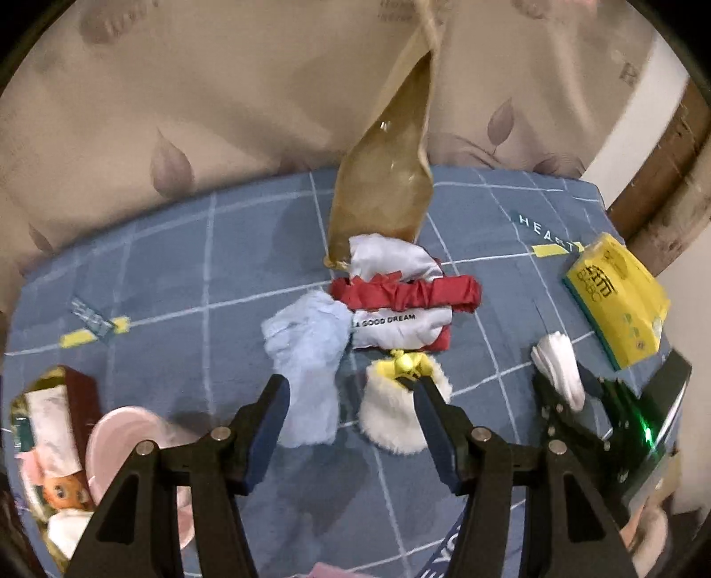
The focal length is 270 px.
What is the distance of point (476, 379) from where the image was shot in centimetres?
21.3

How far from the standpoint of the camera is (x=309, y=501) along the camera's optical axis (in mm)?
163

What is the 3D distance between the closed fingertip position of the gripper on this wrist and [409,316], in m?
0.08

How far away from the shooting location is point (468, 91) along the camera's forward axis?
239 millimetres

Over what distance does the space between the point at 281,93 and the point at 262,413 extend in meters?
0.29

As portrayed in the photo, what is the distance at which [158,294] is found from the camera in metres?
0.23

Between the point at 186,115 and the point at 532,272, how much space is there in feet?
1.39

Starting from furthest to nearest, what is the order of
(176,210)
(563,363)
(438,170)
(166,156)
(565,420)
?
(438,170), (176,210), (166,156), (563,363), (565,420)

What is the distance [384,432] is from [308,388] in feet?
0.20

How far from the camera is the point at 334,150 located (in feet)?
0.97

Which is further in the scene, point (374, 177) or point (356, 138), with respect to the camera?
point (356, 138)

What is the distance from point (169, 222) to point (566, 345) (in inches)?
18.00

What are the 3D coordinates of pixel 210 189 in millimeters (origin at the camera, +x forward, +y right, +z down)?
(285, -175, -146)

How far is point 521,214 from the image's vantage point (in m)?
0.31

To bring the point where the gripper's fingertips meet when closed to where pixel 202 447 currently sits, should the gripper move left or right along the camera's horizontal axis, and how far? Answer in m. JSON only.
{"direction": "left", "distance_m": 0.043}

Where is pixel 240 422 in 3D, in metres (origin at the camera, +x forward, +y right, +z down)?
(0.080, -0.037, 0.038)

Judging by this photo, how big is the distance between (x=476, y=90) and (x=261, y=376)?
0.40 metres

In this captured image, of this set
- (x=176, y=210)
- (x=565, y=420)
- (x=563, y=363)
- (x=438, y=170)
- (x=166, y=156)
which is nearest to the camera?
(x=565, y=420)

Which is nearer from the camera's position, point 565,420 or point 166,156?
point 565,420

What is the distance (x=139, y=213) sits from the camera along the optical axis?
0.864 feet

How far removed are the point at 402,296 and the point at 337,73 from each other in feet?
0.77

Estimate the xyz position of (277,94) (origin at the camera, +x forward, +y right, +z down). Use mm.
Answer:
(210, -76, -216)

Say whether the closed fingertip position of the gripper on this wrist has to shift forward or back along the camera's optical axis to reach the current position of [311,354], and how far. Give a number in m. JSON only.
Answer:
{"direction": "forward", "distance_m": 0.038}

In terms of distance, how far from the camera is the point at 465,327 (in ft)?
0.77

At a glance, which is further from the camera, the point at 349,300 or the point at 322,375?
the point at 349,300

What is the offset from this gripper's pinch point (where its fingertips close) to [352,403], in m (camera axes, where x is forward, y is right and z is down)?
(0.070, 0.001, 0.039)

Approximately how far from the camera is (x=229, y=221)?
27.2 centimetres
